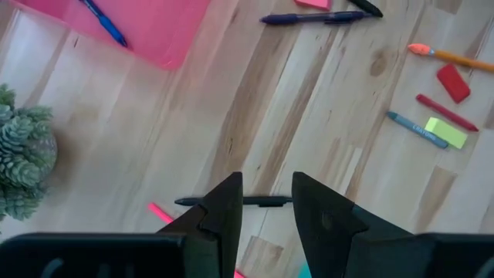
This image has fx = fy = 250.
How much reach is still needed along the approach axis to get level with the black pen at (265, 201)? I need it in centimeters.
17.1 cm along the approach axis.
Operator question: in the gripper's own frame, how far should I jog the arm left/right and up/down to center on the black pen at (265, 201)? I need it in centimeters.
It's 1.1 cm right and 12.2 cm down in the gripper's frame.
